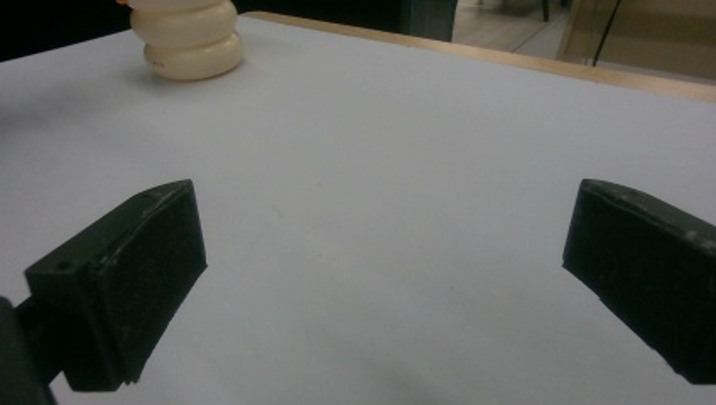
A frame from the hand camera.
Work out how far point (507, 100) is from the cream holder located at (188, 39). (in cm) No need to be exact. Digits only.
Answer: 30
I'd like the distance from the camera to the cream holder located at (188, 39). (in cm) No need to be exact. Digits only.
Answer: 35
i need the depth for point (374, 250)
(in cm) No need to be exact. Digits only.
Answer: 19
